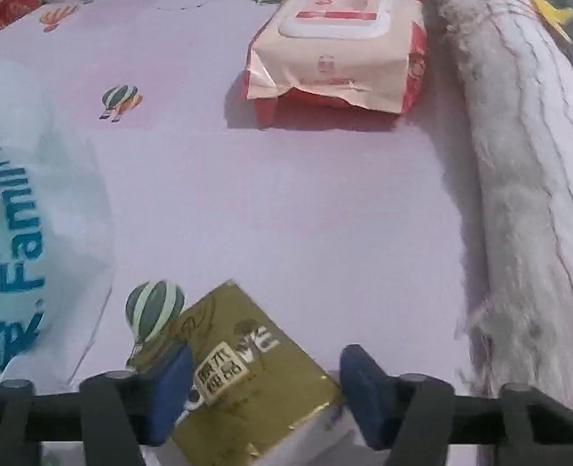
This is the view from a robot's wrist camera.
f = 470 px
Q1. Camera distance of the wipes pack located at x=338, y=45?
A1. 27.2 centimeters

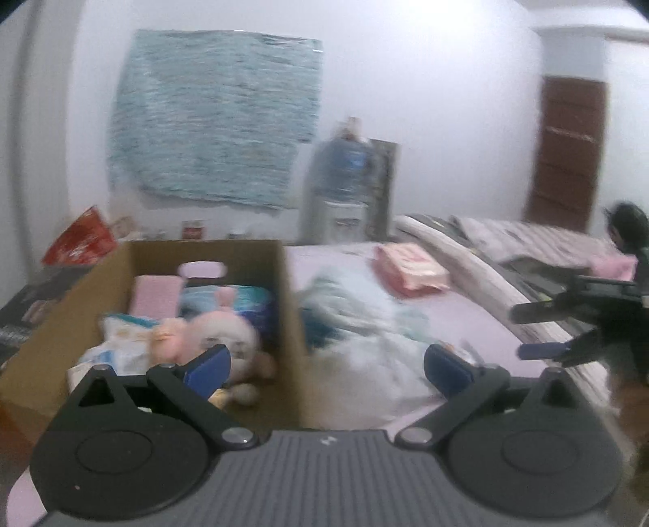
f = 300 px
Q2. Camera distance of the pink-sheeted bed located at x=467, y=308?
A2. 56.3 centimeters

